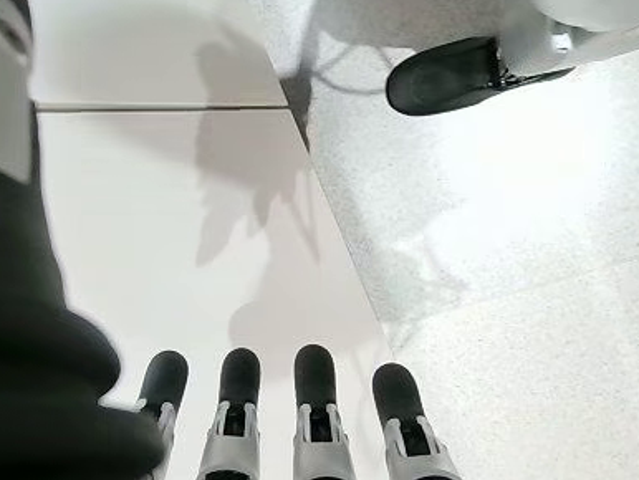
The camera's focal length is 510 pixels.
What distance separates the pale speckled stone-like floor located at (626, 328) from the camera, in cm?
Somewhere near 62.7 cm.
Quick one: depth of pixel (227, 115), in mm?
That's 358 mm.
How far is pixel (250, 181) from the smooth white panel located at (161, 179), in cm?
12.2 cm
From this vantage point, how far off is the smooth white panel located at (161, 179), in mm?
The smooth white panel located at (161, 179) sits about 240 mm away.
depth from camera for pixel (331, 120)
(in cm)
60.0 cm from the camera.
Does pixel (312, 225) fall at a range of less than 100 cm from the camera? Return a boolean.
True
